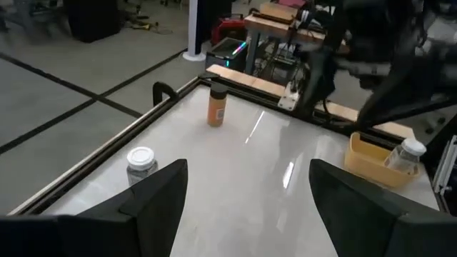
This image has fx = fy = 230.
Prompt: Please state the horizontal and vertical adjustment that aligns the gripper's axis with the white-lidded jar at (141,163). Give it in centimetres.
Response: left 15.6 centimeters / down 12.6 centimeters

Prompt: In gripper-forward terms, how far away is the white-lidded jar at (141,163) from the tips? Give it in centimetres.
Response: 24.2 centimeters

